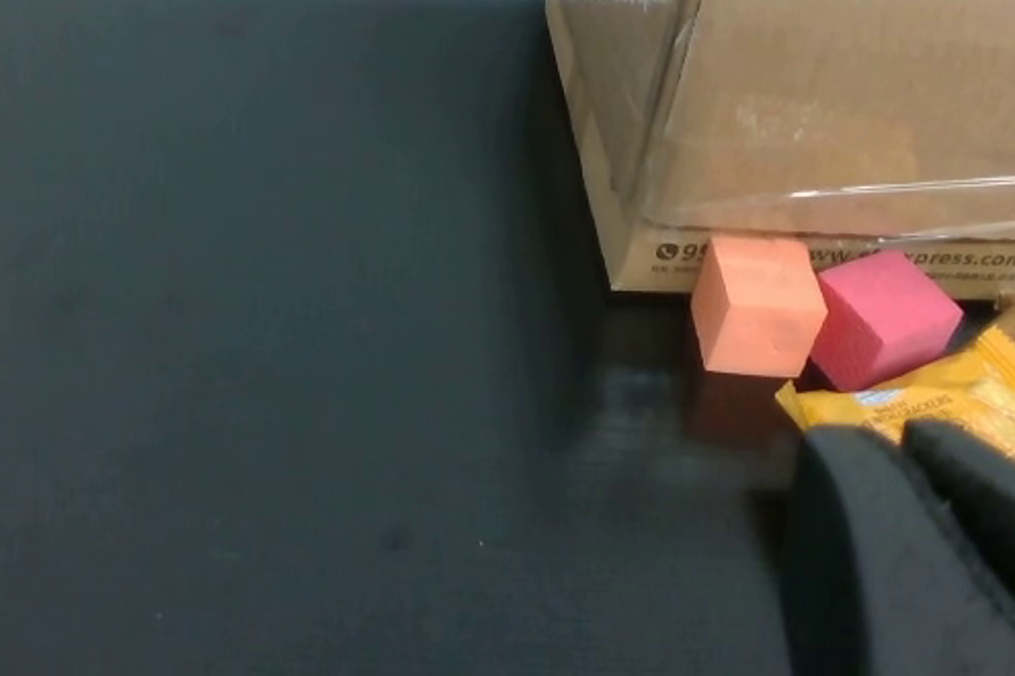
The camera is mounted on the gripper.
Q1. Depth to the yellow cracker packet near (983, 388), please. No need to be exact.
A1. 42 cm

Q2. Please tell me the depth of the orange cube near (755, 306) as seen from the camera. No need to be exact.
A2. 43 cm

Q3. What is the direct line distance between the pink cube near (892, 322) and the yellow cracker packet near (983, 388)? No need to be exact.
A3. 4 cm

Q4. I'm curious how wide the orange cube near (755, 306) is. No need to be exact.
A4. 5 cm

Q5. In this picture, how far from the camera is the pink cube near (892, 322)? No need to be exact.
A5. 44 cm

